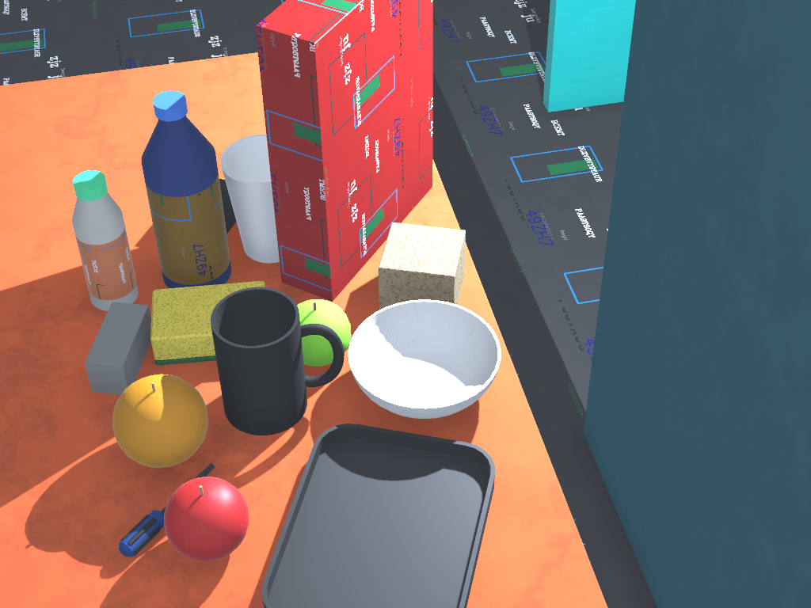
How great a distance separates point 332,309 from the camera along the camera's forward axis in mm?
1228

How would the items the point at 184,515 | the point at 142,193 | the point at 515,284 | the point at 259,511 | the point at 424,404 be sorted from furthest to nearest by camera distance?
the point at 515,284
the point at 142,193
the point at 424,404
the point at 259,511
the point at 184,515

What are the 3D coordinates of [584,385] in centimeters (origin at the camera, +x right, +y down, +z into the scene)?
(32.4, 14.7, 240.3)

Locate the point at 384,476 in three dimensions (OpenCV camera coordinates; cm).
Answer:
(-1.8, 15.0, 115.0)

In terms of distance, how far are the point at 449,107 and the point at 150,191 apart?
1858 millimetres

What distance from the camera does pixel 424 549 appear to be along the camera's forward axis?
3.590 ft

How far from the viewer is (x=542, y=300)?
2568 mm

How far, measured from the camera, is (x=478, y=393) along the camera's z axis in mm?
1167

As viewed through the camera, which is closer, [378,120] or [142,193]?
[378,120]

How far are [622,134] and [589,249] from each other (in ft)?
2.680

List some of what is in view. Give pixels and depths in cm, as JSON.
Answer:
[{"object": "block", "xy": [119, 347], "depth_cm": 121.8}, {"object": "box", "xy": [421, 264], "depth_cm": 126.7}]

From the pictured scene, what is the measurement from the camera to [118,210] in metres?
1.254

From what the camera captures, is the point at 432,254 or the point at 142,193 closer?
the point at 432,254

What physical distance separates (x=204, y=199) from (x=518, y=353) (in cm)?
128.9

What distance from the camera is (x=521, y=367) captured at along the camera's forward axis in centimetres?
243.7

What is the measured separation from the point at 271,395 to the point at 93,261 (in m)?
0.244

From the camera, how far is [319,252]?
4.194ft

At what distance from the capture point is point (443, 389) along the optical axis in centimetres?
122.3
